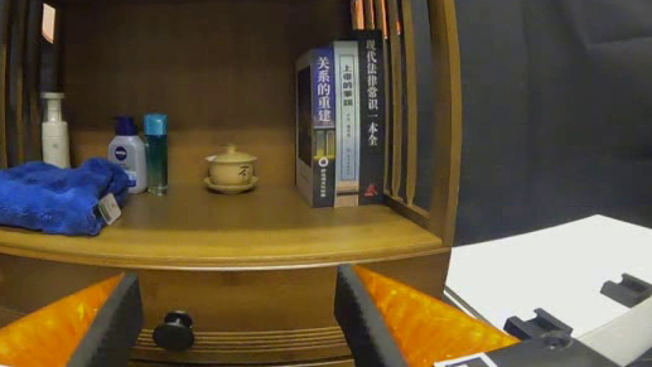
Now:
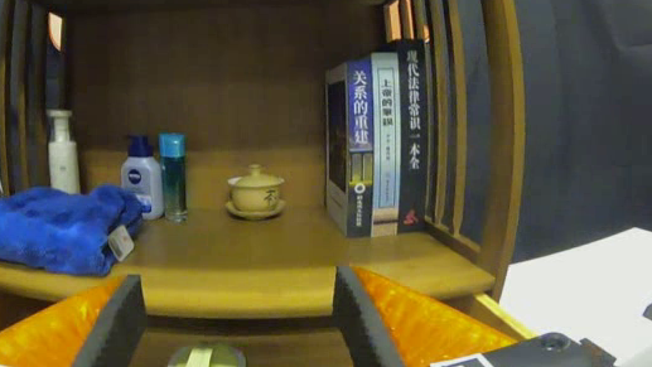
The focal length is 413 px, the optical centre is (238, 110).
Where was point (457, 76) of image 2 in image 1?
[409, 62]
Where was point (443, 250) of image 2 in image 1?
[398, 218]
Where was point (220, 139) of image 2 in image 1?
[198, 119]
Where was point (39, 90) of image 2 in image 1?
[35, 74]
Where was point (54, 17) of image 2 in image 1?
[48, 7]
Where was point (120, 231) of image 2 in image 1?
[109, 198]
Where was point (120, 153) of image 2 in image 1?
[108, 132]
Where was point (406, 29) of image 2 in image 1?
[369, 21]
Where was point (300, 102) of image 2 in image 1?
[272, 87]
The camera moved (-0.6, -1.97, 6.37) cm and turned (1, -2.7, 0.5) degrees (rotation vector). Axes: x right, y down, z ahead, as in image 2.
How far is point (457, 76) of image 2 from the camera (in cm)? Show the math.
Match in image 1: (409, 62)
Lens distortion: too large to triangulate
Depth ≈ 40.6 cm
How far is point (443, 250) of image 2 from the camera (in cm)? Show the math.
Match in image 1: (398, 218)
Lens distortion: too large to triangulate
Depth ≈ 39.9 cm
